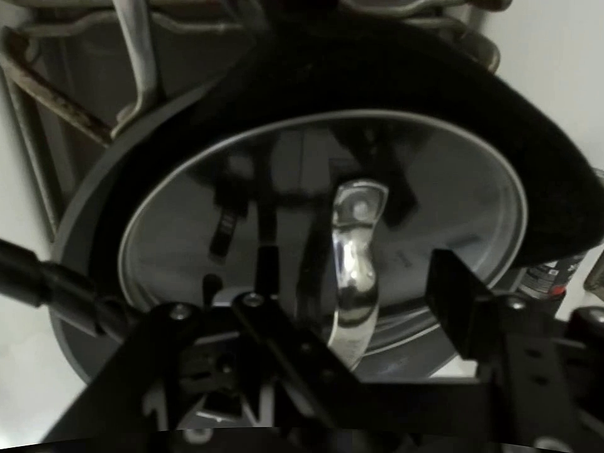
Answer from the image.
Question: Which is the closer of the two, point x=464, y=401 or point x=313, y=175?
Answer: point x=464, y=401

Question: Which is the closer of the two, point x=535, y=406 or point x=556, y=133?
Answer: point x=535, y=406

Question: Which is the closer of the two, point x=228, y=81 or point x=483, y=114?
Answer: point x=228, y=81

